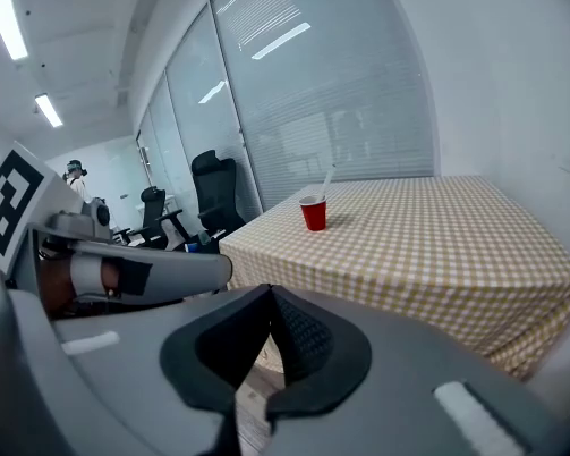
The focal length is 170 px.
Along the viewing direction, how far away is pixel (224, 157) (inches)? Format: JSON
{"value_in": 50.2}
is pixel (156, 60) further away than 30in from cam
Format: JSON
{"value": true}
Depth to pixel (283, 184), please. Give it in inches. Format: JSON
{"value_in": 42.2}
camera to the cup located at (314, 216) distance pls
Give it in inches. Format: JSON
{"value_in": 16.0}
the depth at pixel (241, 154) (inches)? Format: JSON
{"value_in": 45.3}
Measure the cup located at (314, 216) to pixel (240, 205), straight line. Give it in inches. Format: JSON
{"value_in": 44.4}
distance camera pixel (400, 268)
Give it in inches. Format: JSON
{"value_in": 9.7}
